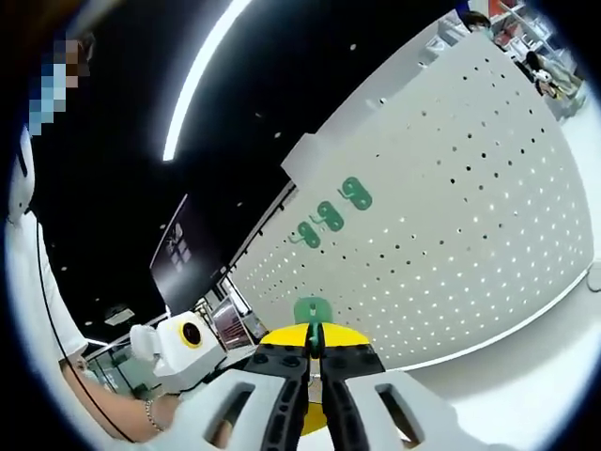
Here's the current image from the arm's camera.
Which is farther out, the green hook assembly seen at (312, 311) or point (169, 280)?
Point (169, 280) is the farther one.
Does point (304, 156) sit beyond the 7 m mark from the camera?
no
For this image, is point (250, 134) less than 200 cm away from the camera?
no
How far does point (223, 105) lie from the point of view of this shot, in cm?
The camera is 183.1 cm from point (223, 105).
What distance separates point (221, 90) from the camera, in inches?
About 65.0 in.
